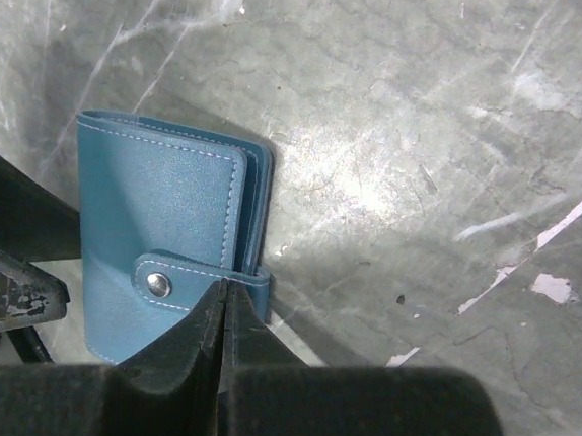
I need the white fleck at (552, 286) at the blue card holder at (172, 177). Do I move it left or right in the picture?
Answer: left
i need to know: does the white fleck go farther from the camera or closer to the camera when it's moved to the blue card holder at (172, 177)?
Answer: farther
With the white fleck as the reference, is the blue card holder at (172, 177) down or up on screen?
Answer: up
